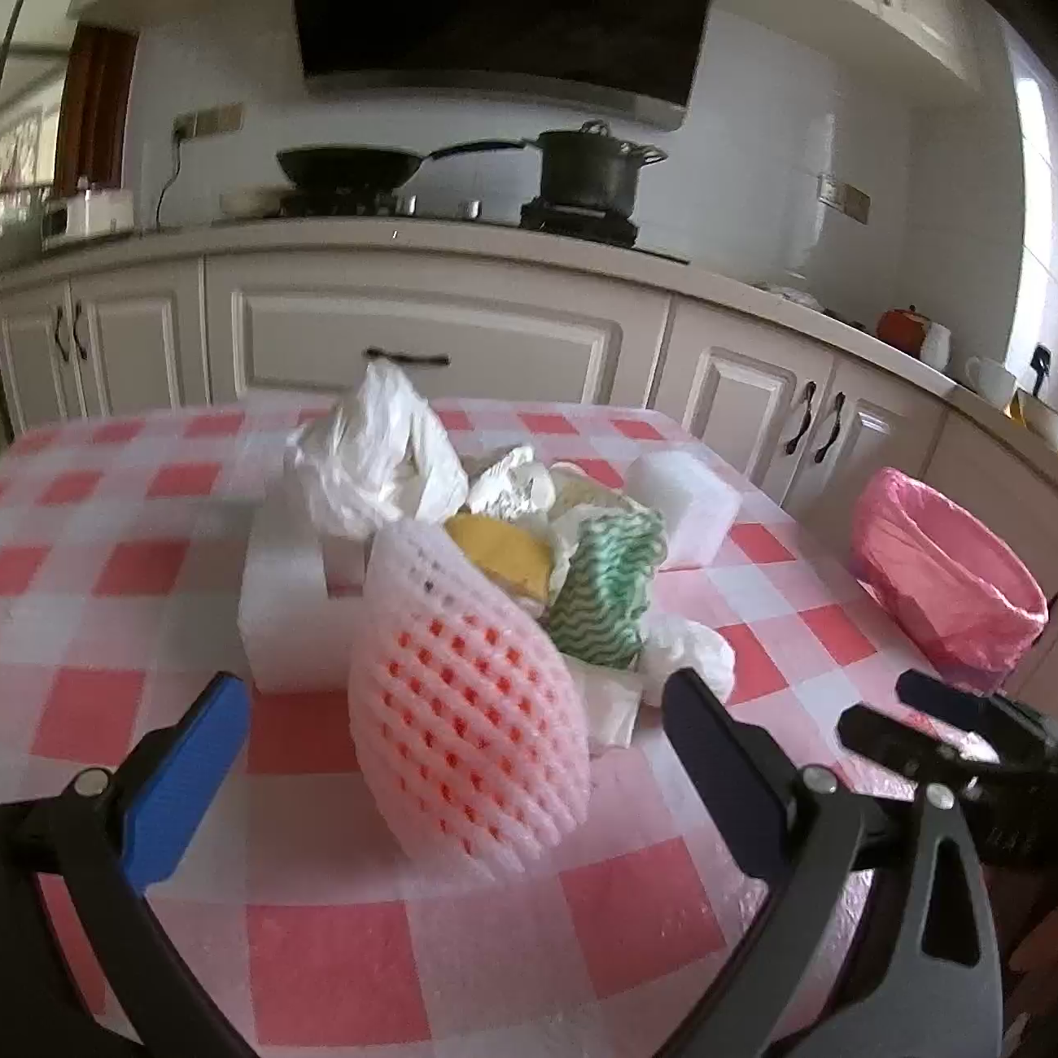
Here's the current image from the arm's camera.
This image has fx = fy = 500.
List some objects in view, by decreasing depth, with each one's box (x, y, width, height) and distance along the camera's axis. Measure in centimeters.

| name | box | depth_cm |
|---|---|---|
| black frying pan | [277, 140, 251, 54] | 72.3 |
| black cooking pot | [278, 120, 389, 96] | 68.2 |
| white foam block | [626, 451, 115, 117] | 28.7 |
| white plastic bag | [638, 612, 97, 96] | 20.5 |
| white plastic bag | [286, 361, 183, 179] | 19.6 |
| white foam block | [238, 481, 126, 212] | 18.8 |
| white foam fruit net | [348, 521, 242, 352] | 12.7 |

